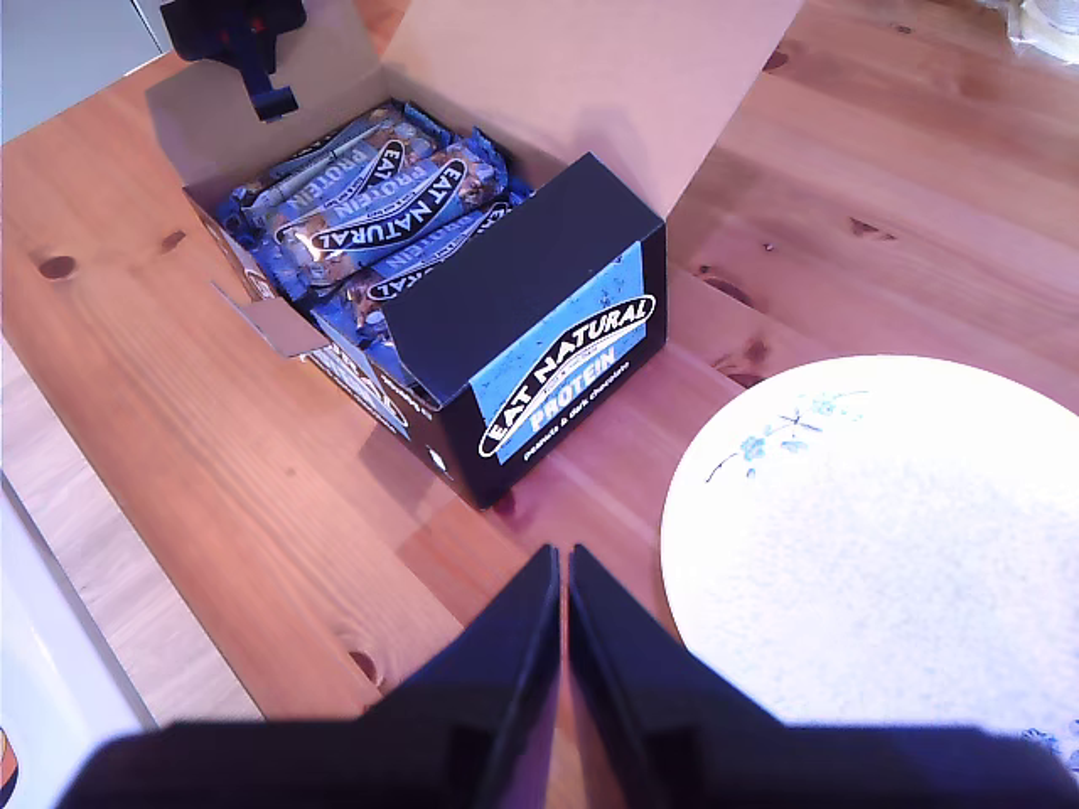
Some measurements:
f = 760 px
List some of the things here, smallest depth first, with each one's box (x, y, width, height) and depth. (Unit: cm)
- white plate: [661, 356, 418, 413]; 33.3 cm
- black cardboard box: [148, 0, 653, 507]; 37.7 cm
- blue protein bar: [278, 130, 229, 157]; 39.6 cm
- blue protein bar: [251, 239, 58, 63]; 40.1 cm

